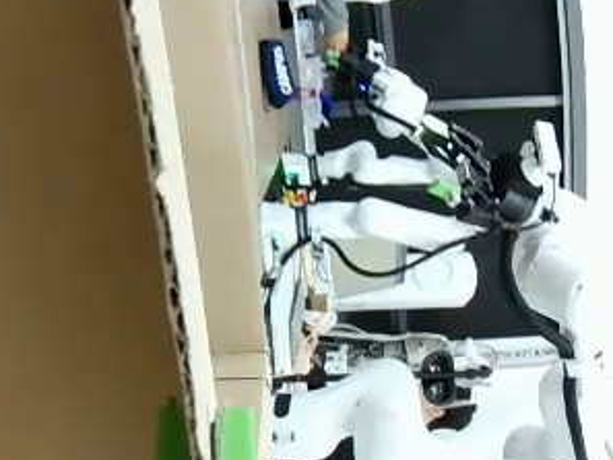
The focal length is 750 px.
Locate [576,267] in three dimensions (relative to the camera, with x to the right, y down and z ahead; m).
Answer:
(0.379, 0.049, 1.000)

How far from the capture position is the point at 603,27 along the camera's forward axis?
4.486 metres

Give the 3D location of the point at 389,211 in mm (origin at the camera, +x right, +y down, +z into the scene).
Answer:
(255, -57, 2286)

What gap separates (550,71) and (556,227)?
4.178 m

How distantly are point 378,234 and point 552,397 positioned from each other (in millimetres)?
1185

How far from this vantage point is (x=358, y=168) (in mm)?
3007

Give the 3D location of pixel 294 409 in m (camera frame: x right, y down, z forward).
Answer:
(-0.015, 0.280, 1.148)

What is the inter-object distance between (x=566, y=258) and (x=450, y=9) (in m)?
4.118

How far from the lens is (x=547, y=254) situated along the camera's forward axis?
3.360 ft

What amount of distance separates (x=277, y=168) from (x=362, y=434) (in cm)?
171.1

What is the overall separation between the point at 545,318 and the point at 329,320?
2353 mm

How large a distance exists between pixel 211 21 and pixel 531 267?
0.729m

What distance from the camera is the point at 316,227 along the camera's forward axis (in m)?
2.306

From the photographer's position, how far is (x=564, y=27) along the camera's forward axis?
4.717m

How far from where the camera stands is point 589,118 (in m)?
4.685

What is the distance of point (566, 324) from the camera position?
3.277 ft

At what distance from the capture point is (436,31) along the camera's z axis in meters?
4.862

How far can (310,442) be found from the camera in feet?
3.740
